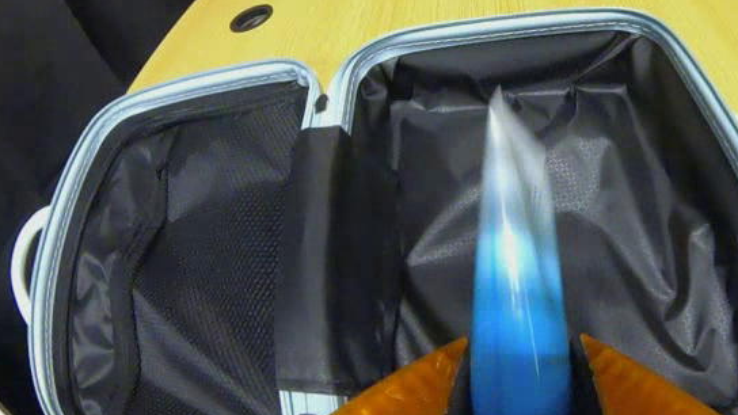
Ranking point (490, 76) and point (604, 212) by depth, the farther comes out as point (490, 76).
Along the camera's viewing axis, point (289, 334) is 0.169m out.
Seen from the camera, of point (706, 198) and point (480, 368) the further one is point (706, 198).
The distance between the camera and point (578, 299) comes out to 0.193m.
The distance from the camera to point (269, 380) is 0.187m.
The direct distance between point (578, 299) and point (604, 212) works out to 0.059m.
The distance from point (480, 368) to point (490, 76) is 0.211m.
